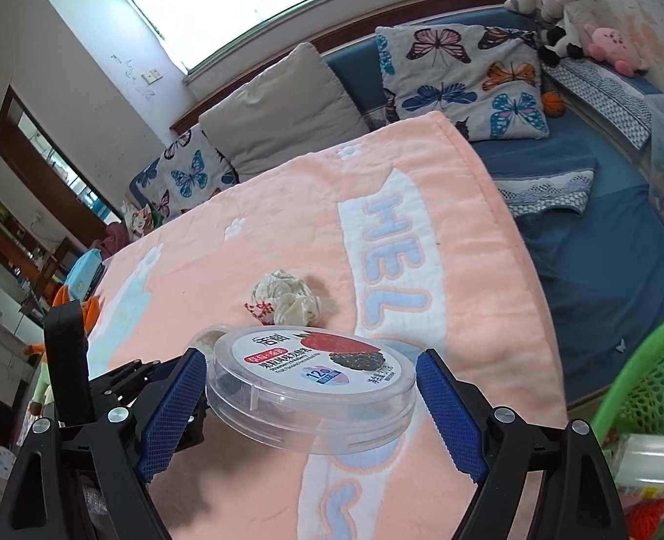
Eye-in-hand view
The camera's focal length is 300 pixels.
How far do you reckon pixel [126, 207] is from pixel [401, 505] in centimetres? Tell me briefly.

Around 192.3 centimeters, point to point.

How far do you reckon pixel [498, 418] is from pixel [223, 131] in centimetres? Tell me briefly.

Around 129.9 centimeters, point to point.

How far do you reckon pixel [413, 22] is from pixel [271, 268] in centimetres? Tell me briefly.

Around 127.5 centimeters, point to point.

